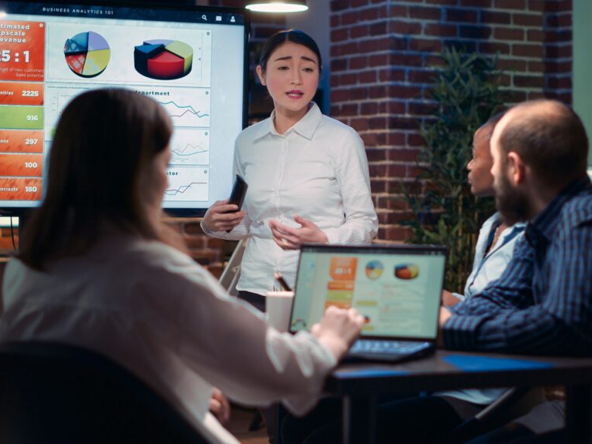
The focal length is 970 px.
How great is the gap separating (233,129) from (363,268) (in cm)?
145

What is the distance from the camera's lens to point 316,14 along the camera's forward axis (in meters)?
5.64

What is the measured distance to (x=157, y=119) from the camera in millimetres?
1456

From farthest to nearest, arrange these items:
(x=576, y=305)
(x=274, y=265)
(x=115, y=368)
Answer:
(x=274, y=265), (x=576, y=305), (x=115, y=368)

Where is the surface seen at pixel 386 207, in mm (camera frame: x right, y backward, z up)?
(471, -5003, 74)

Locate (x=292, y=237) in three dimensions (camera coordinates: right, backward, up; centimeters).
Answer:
(-1, -267, -4)

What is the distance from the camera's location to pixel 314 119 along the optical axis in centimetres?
299

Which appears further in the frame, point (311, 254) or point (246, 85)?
point (246, 85)

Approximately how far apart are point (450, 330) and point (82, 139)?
80cm

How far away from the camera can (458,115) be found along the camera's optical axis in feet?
15.5

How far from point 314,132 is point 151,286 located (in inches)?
65.8

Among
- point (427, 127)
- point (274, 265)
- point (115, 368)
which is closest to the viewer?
point (115, 368)

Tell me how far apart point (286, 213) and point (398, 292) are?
118cm

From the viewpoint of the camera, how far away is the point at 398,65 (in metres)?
4.99

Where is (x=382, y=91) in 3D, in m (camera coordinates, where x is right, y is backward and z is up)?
(0.45, -5.02, 0.68)

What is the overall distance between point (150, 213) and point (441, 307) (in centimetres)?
65

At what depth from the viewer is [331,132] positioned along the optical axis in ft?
9.73

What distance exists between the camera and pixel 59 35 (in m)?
3.02

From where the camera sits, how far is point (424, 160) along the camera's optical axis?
4.85 meters

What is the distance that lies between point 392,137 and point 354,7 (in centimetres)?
78

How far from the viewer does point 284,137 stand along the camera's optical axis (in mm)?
3017

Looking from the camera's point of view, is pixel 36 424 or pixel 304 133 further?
pixel 304 133

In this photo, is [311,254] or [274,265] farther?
[274,265]
